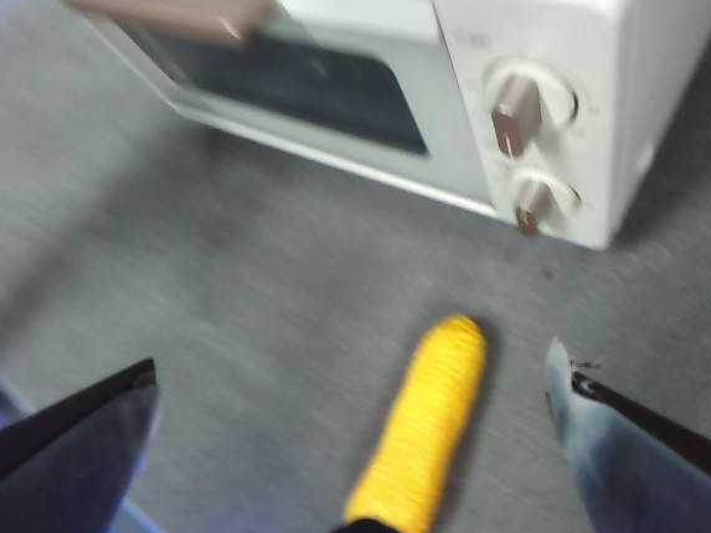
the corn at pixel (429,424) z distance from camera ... 30 centimetres
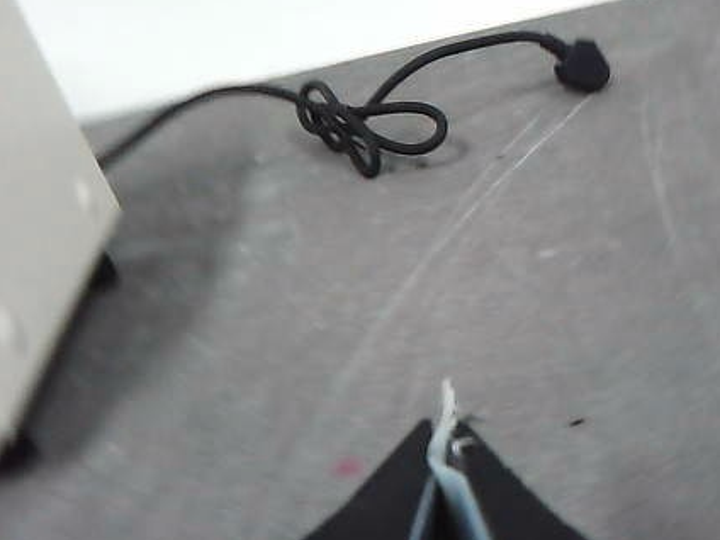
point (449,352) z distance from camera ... 33 centimetres
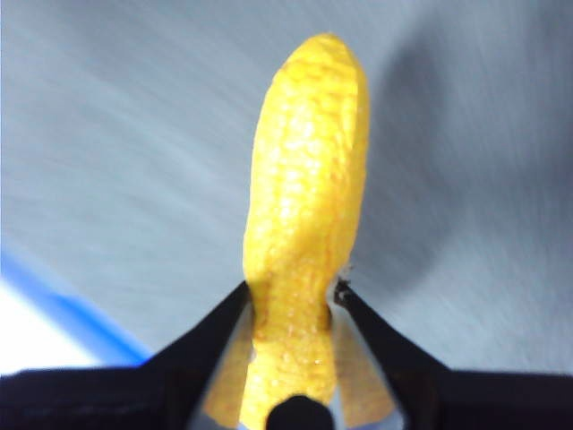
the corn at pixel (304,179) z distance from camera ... 11 centimetres
